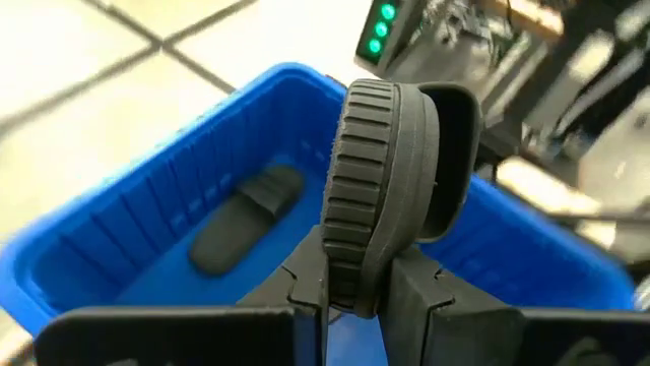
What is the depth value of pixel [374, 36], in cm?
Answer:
207.1
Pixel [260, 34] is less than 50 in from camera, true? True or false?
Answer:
false
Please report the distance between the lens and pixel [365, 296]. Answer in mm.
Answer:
88
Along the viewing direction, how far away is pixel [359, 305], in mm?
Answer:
91
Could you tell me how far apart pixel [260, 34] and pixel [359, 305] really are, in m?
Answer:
2.504
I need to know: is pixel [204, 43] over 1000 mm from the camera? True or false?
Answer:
true
